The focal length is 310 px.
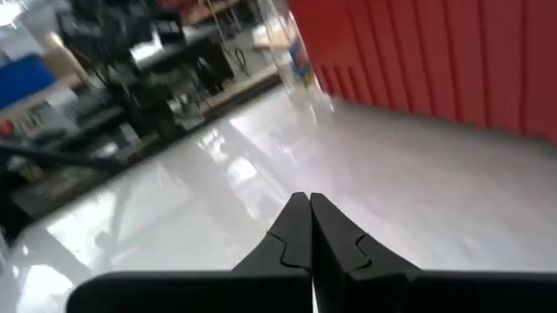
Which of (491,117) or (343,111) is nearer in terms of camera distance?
(491,117)

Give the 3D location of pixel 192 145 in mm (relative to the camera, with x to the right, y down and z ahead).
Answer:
(-183, -24, 661)

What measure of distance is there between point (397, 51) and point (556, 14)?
5.91 inches

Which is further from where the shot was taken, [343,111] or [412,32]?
[343,111]

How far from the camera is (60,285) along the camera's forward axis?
43.4cm

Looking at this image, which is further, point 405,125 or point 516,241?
point 405,125

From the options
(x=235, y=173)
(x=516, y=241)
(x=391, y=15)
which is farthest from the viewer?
(x=235, y=173)

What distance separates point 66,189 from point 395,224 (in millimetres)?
691

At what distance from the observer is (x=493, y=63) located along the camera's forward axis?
28.1 centimetres

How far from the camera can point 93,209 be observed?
592mm

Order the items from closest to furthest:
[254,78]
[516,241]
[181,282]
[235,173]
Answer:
[181,282], [516,241], [235,173], [254,78]

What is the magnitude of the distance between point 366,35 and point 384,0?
0.052 meters

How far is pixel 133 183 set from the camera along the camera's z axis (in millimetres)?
614

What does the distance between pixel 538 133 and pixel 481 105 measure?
54 mm

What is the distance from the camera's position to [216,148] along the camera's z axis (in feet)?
1.990

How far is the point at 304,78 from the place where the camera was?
0.615m

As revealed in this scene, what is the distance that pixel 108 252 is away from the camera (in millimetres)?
456

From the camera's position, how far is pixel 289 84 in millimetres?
618

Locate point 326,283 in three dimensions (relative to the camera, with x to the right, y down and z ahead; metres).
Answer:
(0.012, 0.032, 0.077)

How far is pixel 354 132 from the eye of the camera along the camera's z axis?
0.465 metres

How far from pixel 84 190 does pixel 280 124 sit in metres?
0.455

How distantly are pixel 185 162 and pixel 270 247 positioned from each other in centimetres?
56.9

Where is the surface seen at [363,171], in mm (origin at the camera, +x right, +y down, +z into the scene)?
(105, 18, 386)
